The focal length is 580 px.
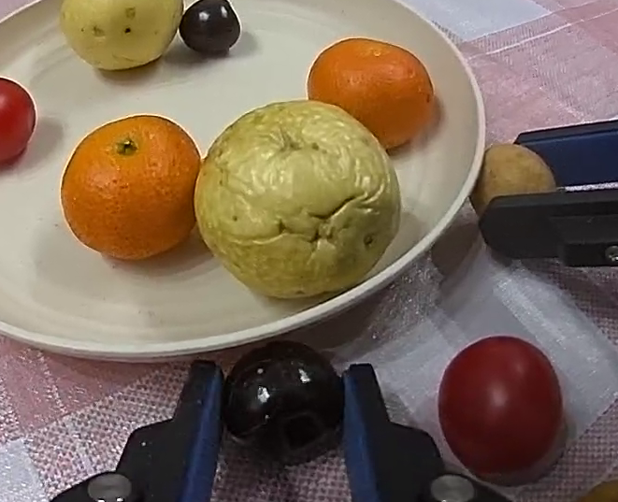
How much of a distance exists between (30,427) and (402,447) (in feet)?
0.303

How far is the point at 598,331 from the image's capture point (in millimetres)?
152

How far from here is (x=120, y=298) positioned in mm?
150

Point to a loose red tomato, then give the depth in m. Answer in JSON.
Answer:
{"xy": [500, 404], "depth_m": 0.111}

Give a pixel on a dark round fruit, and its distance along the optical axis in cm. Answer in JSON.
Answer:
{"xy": [210, 23], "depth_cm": 21.1}

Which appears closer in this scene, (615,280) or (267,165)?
(267,165)

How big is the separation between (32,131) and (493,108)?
17.3 centimetres

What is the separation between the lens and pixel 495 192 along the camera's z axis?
0.153 m

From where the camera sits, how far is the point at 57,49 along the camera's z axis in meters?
0.218

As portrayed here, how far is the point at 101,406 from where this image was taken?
133 millimetres

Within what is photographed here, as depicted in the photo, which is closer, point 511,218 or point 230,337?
point 230,337

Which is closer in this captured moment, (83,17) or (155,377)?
(155,377)

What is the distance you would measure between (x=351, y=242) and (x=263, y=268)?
2.0 cm

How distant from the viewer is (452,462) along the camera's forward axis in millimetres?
126

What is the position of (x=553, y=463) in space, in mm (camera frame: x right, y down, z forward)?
(61, 53, 127)

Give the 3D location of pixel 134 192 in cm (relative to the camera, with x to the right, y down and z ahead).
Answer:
(-4.2, -1.4, 13.5)

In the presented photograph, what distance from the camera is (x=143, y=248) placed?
0.468ft

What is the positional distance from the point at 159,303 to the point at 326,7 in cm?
14.9

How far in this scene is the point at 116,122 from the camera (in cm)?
14.5
